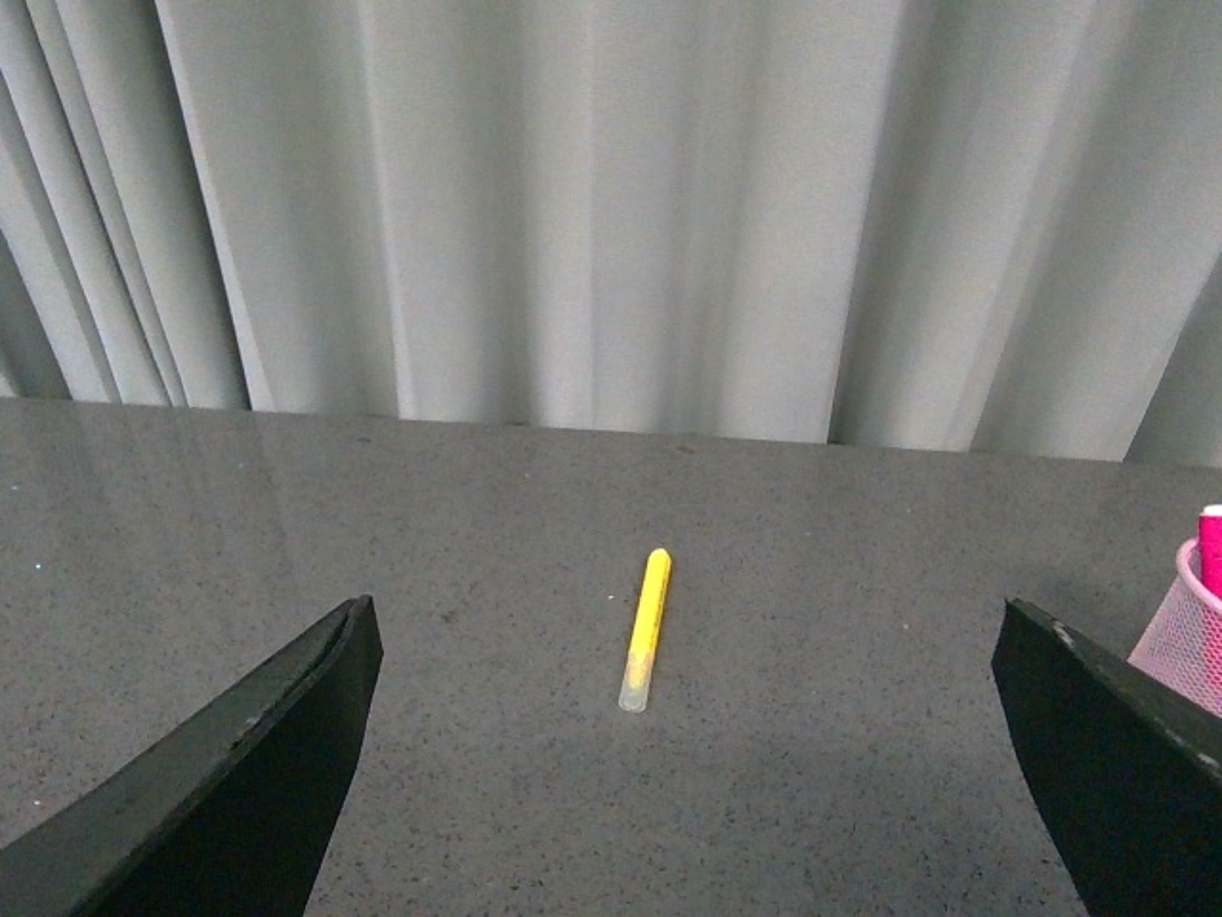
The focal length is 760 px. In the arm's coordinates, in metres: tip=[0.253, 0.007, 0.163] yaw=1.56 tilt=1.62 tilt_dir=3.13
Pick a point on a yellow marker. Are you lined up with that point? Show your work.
Yellow marker: pixel (634, 692)
Spot straight below the gripper: below the picture
Offset right in the picture ≈ 0.012 m
Offset up in the picture ≈ 0.240 m
Picture right, in the arm's axes = (cos(yaw), sin(yaw)) = (cos(1.56), sin(1.56)) = (0.011, 1.000)
Picture up, in the arm's axes = (-sin(yaw), cos(yaw)) = (-1.000, 0.011)
Move = offset right * picture right + offset up * picture up = 0.012 * (0.011, 1.000) + 0.240 * (-1.000, 0.011) = (-0.240, 0.015) m
New position = tip + move = (0.253, 0.007) + (-0.240, 0.015) = (0.013, 0.022) m
Length of the move = sqrt((-0.240)^2 + 0.015^2) = 0.240 m
Lined up (within 0.02 m)? 0.240 >= 0.02, so no
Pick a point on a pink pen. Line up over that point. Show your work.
Pink pen: pixel (1211, 516)
Spot straight below the gripper: below the picture
Offset right in the picture ≈ 0.311 m
Offset up in the picture ≈ 0.256 m
Picture right, in the arm's axes = (cos(yaw), sin(yaw)) = (cos(1.56), sin(1.56)) = (0.011, 1.000)
Picture up, in the arm's axes = (-sin(yaw), cos(yaw)) = (-1.000, 0.011)
Move = offset right * picture right + offset up * picture up = 0.311 * (0.011, 1.000) + 0.256 * (-1.000, 0.011) = (-0.253, 0.314) m
New position = tip + move = (0.253, 0.007) + (-0.253, 0.314) = (0.000, 0.321) m
Length of the move = sqrt((-0.253)^2 + 0.314^2) = 0.403 m
Lined up before moving (within 0.02 m)? 0.403 >= 0.02, so no
